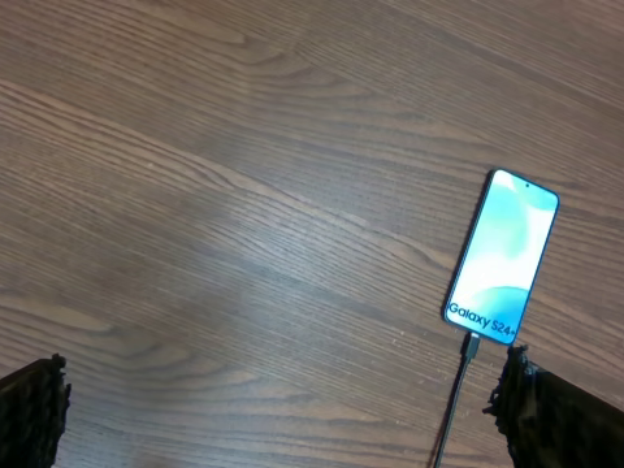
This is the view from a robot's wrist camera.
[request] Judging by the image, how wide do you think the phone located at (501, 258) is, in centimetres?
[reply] 7.5 centimetres
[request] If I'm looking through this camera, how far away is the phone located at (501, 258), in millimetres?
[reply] 399 millimetres
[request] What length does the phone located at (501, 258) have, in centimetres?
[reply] 15.5 centimetres
